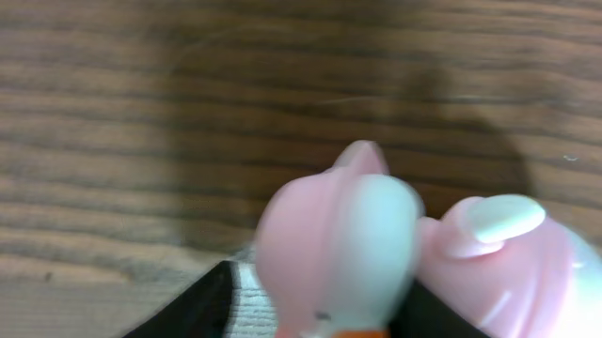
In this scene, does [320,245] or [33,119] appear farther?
[33,119]

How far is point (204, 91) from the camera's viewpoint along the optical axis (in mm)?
103

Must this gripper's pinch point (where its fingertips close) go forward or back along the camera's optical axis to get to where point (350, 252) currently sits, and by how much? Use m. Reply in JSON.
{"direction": "back", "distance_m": 0.019}

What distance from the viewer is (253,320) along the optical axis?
0.122 meters

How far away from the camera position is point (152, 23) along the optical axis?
0.323 ft

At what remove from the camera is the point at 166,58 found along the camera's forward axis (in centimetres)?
10.1

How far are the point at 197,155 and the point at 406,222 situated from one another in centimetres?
7.3

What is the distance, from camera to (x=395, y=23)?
0.101 m

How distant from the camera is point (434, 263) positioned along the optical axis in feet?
0.309

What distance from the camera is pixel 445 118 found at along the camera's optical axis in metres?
0.108

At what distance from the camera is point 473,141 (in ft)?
0.361

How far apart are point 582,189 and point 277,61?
4.91 inches

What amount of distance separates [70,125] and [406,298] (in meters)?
0.119

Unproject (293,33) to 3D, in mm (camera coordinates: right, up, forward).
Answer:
(-3, 45, 100)

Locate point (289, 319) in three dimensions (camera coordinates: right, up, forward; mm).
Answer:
(-4, -38, 77)

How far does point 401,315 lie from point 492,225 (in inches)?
1.64

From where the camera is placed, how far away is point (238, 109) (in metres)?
0.105

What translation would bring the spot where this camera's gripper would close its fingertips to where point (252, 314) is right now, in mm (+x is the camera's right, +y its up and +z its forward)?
(-19, -24, 26)

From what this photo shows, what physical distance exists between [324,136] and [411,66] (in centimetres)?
3.8

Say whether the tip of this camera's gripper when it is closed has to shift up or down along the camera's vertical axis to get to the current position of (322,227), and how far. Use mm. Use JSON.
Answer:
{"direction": "up", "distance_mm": 18}

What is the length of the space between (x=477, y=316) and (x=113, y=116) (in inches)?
5.19

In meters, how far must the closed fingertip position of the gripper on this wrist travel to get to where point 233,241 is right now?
0.033

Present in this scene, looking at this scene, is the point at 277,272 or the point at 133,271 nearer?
the point at 277,272

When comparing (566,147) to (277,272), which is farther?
(566,147)

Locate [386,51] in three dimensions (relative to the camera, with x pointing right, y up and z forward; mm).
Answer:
(28, 40, 103)
